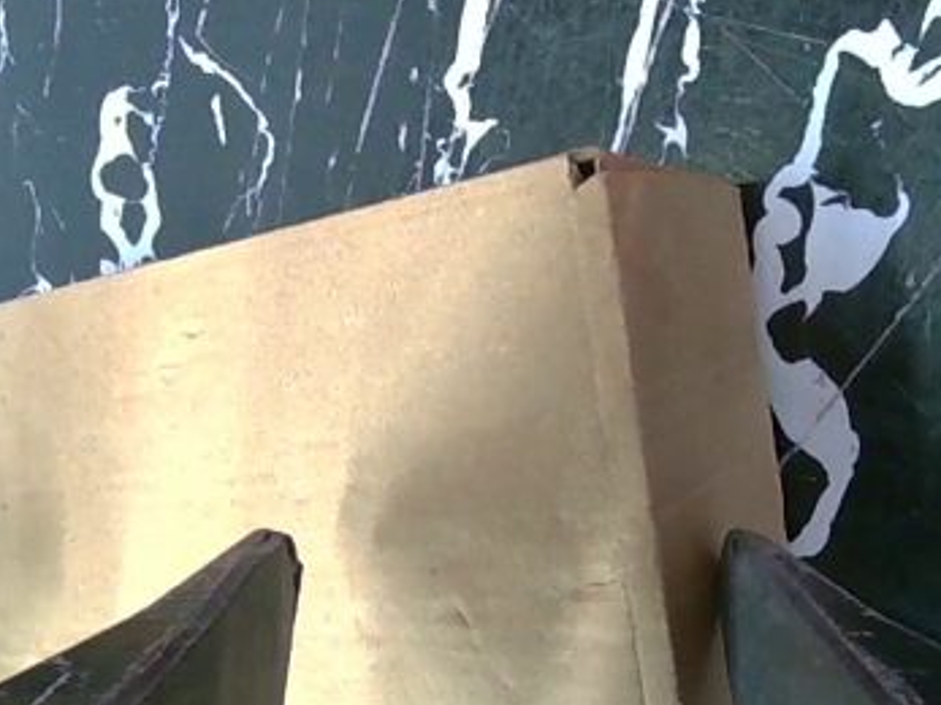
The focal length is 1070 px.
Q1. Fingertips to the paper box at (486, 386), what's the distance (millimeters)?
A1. The fingertips are 25 mm from the paper box.

